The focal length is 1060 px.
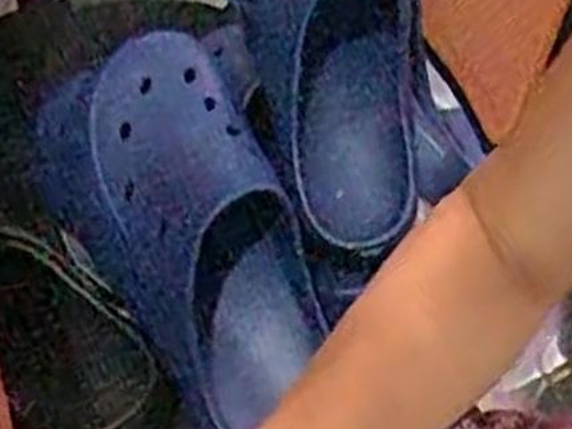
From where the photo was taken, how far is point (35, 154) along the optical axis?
0.68m

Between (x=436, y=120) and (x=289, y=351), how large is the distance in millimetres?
197

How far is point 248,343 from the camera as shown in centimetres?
69.4

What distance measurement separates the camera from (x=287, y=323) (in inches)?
27.70

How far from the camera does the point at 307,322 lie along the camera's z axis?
0.71m

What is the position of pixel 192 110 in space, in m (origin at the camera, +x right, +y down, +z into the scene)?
(-0.061, -0.068, 0.700)

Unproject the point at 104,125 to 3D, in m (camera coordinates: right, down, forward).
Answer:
(-0.116, -0.057, 0.690)

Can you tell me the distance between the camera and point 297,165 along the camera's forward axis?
0.72 metres

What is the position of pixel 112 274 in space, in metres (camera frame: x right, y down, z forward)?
(-0.110, 0.038, 0.688)

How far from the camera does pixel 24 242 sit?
0.68 meters

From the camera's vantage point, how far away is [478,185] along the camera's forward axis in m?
0.43

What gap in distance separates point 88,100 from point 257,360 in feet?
0.65

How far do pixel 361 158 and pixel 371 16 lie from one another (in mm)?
99

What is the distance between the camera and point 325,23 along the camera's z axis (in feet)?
2.28

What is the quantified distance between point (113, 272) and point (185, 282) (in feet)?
0.15

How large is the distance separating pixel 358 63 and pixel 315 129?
54mm

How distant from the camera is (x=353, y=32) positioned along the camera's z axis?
0.71 m

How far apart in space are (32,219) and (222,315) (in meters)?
0.13
